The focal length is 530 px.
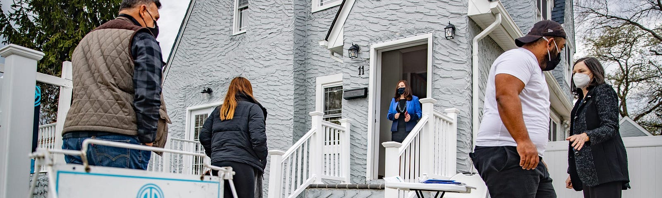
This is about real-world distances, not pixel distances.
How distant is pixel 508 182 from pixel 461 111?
3.85 metres

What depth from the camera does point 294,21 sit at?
30.8ft

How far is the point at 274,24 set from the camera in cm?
970

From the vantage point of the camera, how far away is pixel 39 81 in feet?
15.6

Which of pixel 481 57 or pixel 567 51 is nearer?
pixel 481 57

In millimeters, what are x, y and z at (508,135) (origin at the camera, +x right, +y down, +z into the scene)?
(870, 179, 2598)

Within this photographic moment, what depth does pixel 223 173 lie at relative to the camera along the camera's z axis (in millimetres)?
2102

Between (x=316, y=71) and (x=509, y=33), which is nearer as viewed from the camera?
(x=509, y=33)

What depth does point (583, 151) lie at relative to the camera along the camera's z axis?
144 inches

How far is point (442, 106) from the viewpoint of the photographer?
21.4ft

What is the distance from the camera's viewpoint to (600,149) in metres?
3.59

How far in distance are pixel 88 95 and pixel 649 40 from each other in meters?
21.0

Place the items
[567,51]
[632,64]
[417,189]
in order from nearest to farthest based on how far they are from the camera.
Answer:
[417,189] → [567,51] → [632,64]

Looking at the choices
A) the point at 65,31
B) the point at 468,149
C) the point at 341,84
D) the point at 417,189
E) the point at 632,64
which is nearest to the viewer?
the point at 417,189

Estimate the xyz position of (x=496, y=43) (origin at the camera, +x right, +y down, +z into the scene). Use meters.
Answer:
(2.33, -0.78, 7.47)

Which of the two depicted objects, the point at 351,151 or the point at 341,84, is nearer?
the point at 351,151

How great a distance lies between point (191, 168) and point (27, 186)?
550 centimetres

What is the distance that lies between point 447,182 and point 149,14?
6.61ft

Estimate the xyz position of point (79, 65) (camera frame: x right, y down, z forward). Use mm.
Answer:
(-1239, -166, 2611)

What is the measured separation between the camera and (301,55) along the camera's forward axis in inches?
368

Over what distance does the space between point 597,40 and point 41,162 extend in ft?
70.7

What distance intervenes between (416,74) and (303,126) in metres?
2.32

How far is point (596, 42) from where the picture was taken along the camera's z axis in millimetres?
19969
